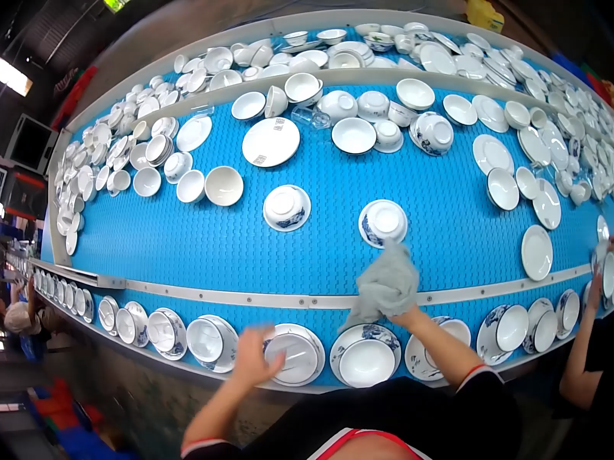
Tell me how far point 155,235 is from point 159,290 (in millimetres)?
176

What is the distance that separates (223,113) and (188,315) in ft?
2.08

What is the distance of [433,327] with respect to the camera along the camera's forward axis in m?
0.34

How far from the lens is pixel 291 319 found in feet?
1.70

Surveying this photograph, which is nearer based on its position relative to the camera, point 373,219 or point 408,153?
point 373,219

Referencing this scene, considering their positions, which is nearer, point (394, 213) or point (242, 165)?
point (394, 213)

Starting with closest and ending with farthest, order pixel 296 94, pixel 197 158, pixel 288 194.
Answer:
pixel 288 194, pixel 296 94, pixel 197 158

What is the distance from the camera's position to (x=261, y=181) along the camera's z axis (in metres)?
0.60

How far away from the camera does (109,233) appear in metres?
0.70

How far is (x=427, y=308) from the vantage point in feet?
1.54

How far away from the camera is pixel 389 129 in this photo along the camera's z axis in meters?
0.52

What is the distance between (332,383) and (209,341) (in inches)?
12.25

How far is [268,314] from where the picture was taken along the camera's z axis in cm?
52.9

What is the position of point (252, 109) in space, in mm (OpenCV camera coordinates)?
(-162, -360, 632)

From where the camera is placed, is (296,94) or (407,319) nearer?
(407,319)

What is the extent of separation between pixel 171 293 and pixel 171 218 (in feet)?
0.74

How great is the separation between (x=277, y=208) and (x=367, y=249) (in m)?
0.22

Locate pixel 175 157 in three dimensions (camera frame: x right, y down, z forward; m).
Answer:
(-0.406, -0.225, 0.632)

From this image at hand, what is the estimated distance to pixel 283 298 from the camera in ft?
1.74

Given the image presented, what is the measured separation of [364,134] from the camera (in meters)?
0.53

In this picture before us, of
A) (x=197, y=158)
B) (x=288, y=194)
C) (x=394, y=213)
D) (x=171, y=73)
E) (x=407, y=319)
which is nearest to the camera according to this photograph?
(x=407, y=319)

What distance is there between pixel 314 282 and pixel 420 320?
253 millimetres

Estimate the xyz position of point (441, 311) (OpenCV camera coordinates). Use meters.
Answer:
(0.308, 0.185, 0.460)
